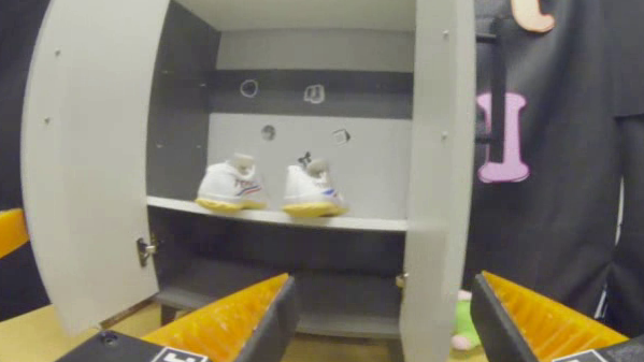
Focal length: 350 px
Q: Which is the far one, the spot at (117,93) or the spot at (224,277)?
A: the spot at (224,277)
Q: Which is the far one, the spot at (196,174) or the spot at (489,15)?
A: the spot at (489,15)
Q: Which is the far one, the spot at (158,276) or the spot at (348,281)?
A: the spot at (348,281)
